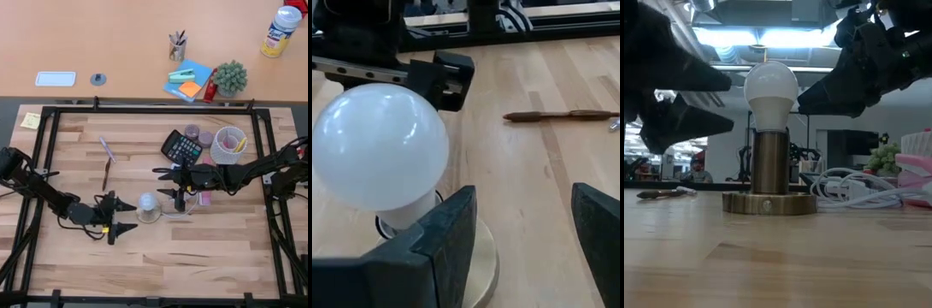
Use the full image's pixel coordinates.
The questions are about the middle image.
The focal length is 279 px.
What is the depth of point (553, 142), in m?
0.312
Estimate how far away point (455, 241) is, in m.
0.073
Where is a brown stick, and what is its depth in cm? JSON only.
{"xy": [558, 115], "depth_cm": 34.0}
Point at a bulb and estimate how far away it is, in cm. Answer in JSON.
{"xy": [379, 146], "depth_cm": 11.2}
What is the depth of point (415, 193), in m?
0.125
